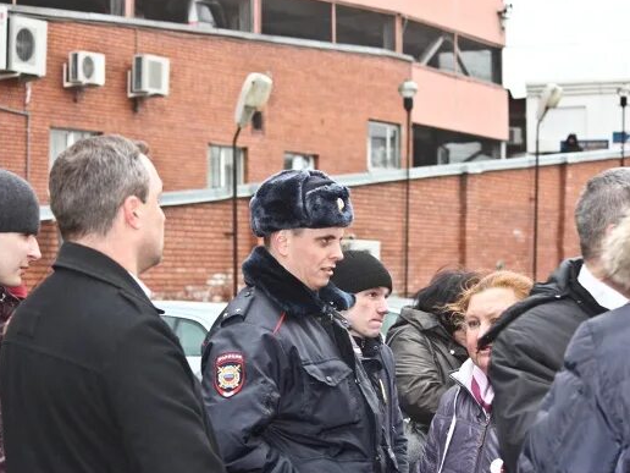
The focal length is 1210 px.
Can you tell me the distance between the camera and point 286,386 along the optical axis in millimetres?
4256

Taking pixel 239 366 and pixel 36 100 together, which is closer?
pixel 239 366

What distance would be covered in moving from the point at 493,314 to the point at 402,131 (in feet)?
83.7

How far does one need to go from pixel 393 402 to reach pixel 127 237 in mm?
2005

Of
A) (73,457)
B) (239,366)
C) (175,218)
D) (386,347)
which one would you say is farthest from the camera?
(175,218)

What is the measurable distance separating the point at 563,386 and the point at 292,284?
1.66m

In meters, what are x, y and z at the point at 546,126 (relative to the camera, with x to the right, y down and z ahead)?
(8.34, -3.96, 43.71)

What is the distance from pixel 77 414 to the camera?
308 centimetres

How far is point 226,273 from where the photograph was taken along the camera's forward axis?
21423mm

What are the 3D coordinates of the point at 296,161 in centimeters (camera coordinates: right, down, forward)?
(-43, -168, 2730)

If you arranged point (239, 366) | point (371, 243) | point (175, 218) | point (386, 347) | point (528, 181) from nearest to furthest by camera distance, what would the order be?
point (239, 366) → point (386, 347) → point (175, 218) → point (371, 243) → point (528, 181)

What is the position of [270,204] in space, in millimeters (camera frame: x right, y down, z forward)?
(-169, -121, 4610)

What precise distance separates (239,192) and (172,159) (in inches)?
130

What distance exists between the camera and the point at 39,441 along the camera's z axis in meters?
3.14

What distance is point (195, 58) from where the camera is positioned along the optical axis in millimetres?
24907

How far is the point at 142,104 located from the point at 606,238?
2092 cm

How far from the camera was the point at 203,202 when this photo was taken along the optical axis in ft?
68.6

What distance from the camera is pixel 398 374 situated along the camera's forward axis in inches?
237

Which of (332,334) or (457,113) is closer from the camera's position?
(332,334)

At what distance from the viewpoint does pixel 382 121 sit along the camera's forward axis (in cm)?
2952

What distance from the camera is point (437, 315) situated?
6263 millimetres

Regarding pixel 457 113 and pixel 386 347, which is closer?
pixel 386 347

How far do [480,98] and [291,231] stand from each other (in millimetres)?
30406
